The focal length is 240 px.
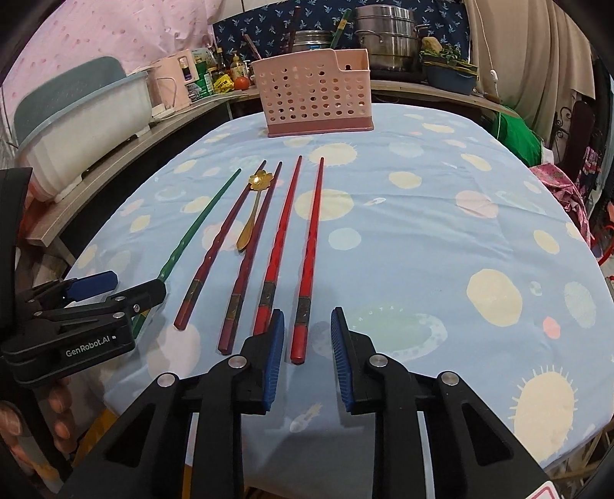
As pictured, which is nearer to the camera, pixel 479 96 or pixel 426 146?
pixel 426 146

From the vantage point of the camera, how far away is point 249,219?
0.21m

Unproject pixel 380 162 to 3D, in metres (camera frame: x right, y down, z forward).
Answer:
(0.085, -0.112, 0.256)

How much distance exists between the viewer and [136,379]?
116 millimetres

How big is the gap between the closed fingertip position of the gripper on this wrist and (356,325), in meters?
0.03

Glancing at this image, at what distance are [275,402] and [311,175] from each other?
0.22 meters

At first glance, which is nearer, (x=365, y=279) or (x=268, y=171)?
(x=365, y=279)

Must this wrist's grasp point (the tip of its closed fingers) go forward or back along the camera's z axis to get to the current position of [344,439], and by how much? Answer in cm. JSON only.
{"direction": "back", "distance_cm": 4.1}

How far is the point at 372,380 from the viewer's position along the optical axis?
0.07 meters

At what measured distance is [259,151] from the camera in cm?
33.4

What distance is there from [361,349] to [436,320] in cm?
6.7

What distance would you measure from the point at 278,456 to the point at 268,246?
0.478 ft

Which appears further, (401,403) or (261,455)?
(261,455)

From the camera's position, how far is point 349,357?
0.263ft

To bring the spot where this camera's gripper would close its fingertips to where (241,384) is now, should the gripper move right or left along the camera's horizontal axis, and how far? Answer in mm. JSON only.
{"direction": "left", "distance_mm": 24}

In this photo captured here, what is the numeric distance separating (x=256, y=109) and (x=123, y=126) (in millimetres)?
595

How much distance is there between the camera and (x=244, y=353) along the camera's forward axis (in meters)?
0.09

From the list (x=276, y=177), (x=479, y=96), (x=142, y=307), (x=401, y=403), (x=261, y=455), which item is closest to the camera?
(x=401, y=403)

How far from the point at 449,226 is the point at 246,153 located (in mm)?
302

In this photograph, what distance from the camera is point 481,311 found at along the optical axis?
0.388 ft

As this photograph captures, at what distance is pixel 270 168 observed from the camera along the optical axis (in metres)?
0.28

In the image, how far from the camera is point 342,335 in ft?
0.31

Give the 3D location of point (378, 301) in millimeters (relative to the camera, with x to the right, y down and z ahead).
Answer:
(42, 26, 138)

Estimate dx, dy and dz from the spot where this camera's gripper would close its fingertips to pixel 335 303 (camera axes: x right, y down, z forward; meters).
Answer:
(0.015, -0.009, 0.013)

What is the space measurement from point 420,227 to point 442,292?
2.45 inches

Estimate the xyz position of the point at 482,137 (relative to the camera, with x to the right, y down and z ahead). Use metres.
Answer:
(0.334, -0.232, 0.321)

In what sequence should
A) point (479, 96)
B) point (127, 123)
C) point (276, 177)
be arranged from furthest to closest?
1. point (479, 96)
2. point (127, 123)
3. point (276, 177)
